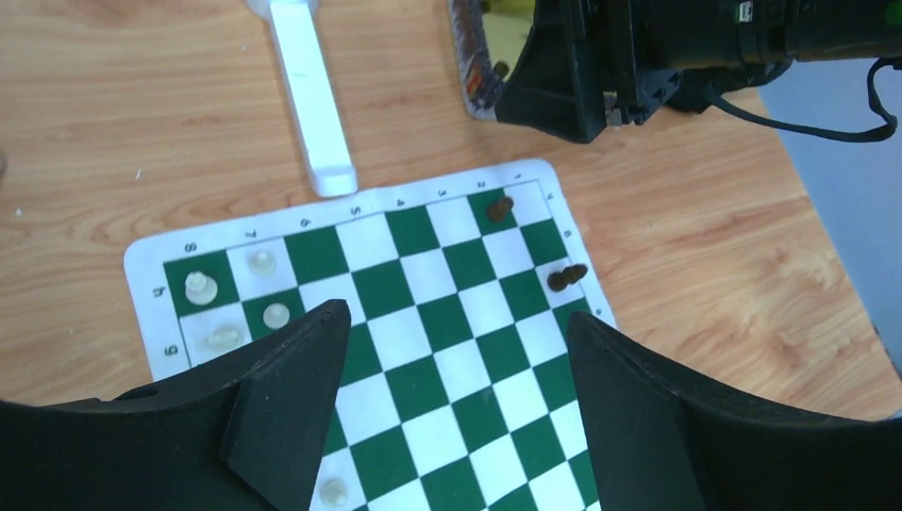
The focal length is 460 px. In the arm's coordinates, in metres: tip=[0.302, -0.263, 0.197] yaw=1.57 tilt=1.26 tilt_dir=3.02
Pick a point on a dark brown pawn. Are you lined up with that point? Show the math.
Dark brown pawn: pixel (565, 277)
Spot straight below the gripper: (364, 376)
Gap right in the picture ≈ 0.147 m
Gap up in the picture ≈ 0.082 m
Picture right, in the arm's axes = (cos(yaw), sin(yaw)) = (cos(1.57), sin(1.57)) = (0.001, 1.000)
Picture up, in the arm's axes = (-sin(yaw), cos(yaw)) = (-1.000, 0.001)
Move = gap right × picture right + gap up × picture up = 0.147 × (0.001, 1.000) + 0.082 × (-1.000, 0.001) = (-0.082, 0.147) m
Goal = tip + move = (0.302, -0.263) + (-0.082, 0.147) = (0.220, -0.116) m
Length of the move = √((-0.082)² + 0.147²) = 0.168 m
Lined up (within 0.02 m)? 0.168 ≥ 0.02, so no
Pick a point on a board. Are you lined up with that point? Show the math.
Board: pixel (458, 437)
Spot straight below the gripper: (364, 376)
Gap right in the picture ≈ 0.070 m
Gap up in the picture ≈ -0.038 m
Picture right, in the arm's axes = (cos(yaw), sin(yaw)) = (cos(1.57), sin(1.57)) = (0.001, 1.000)
Picture up, in the arm's axes = (-sin(yaw), cos(yaw)) = (-1.000, 0.001)
Move = gap right × picture right + gap up × picture up = 0.070 × (0.001, 1.000) + (-0.038) × (-1.000, 0.001) = (0.038, 0.070) m
Goal = tip + move = (0.302, -0.263) + (0.038, 0.070) = (0.340, -0.193) m
Length of the move = √(0.038² + 0.070²) = 0.080 m
Lined up (within 0.02 m)? 0.080 ≥ 0.02, so no
